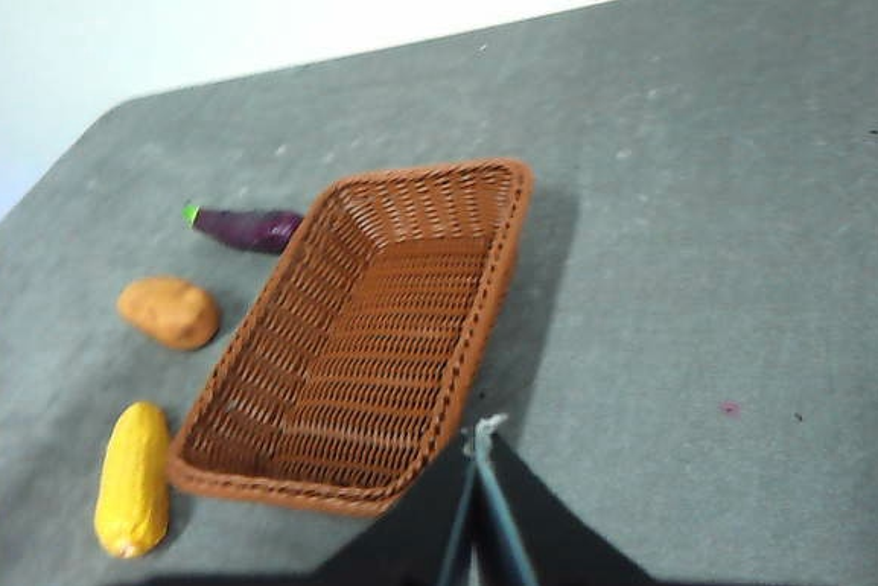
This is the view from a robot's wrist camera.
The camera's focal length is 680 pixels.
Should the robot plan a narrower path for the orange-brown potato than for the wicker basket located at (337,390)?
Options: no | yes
yes
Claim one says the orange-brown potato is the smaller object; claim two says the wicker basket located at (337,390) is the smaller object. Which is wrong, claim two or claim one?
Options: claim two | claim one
claim two
